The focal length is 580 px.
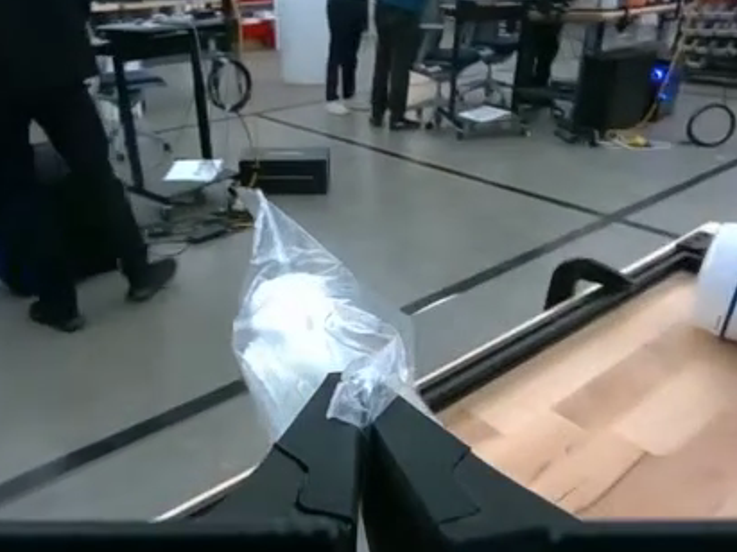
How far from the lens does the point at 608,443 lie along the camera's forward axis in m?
0.461

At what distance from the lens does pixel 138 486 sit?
4.776ft

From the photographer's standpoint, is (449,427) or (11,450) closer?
(449,427)

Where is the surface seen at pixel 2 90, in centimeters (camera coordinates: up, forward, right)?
(56.7, 165.9, -111.1)

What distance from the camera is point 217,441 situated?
1.616m

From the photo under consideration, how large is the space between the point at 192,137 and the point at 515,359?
3.547 meters

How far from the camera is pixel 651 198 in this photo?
3253 mm

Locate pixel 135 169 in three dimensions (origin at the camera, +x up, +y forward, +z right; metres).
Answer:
(0.576, 3.027, -1.258)

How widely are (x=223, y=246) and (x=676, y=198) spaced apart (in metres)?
2.370

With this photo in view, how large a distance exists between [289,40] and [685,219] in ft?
12.775

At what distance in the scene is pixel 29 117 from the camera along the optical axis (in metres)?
1.788

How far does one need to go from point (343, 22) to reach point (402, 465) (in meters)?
4.780

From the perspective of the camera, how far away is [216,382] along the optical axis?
1861mm

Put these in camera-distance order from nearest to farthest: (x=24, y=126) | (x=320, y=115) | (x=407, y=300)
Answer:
(x=24, y=126)
(x=407, y=300)
(x=320, y=115)

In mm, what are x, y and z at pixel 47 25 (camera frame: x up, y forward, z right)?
(755, 1665, -965)

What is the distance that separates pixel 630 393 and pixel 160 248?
8.304ft

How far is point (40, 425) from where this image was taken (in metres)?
1.649

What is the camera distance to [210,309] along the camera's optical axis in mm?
2266

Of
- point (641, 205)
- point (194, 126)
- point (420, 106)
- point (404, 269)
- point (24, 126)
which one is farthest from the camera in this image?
point (420, 106)

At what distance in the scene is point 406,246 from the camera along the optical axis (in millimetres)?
2790

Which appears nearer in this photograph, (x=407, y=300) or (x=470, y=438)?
(x=470, y=438)

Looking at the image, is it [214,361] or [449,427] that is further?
[214,361]

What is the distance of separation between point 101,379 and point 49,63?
3.335ft
